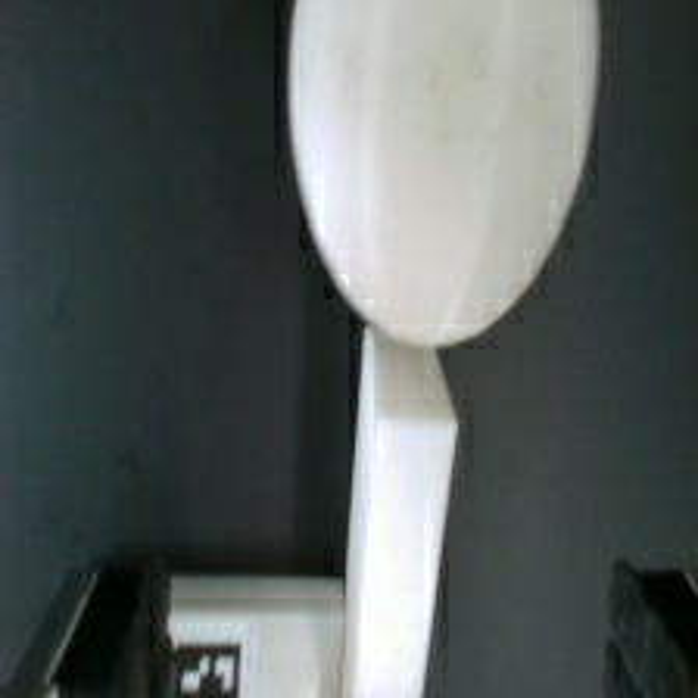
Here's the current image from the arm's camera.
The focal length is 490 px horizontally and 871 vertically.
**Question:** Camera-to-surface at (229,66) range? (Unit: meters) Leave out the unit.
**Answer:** 0.127

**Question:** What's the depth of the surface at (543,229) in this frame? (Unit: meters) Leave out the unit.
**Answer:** 0.091

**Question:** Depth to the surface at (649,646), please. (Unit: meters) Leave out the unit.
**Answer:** 0.072

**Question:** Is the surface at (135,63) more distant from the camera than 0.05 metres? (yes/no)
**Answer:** yes

